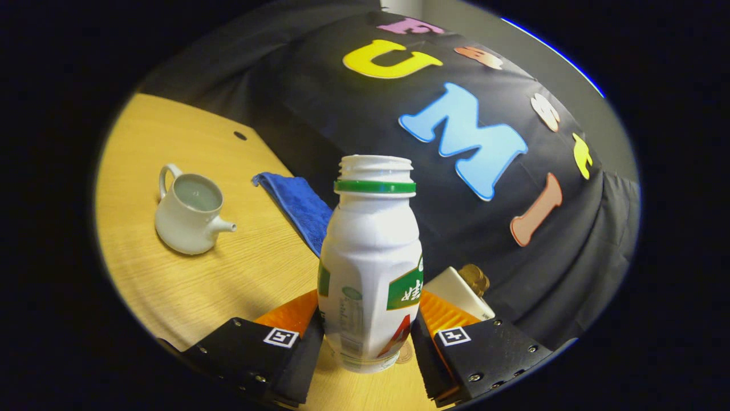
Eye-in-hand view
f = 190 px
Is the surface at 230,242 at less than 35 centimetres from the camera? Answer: yep
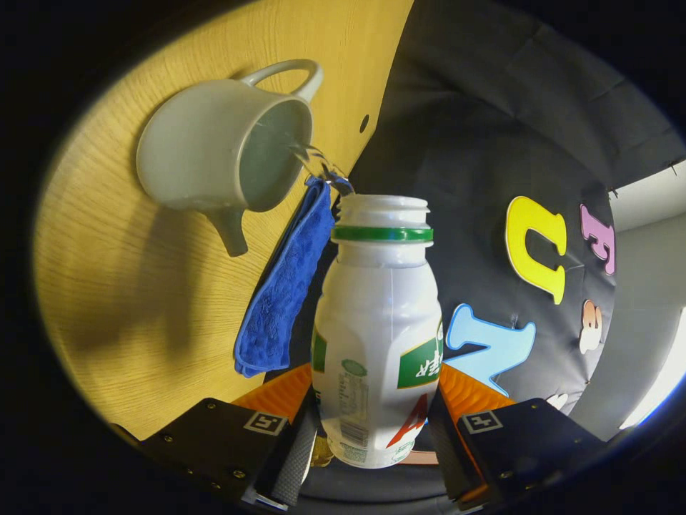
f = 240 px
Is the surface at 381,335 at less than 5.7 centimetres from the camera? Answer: nope
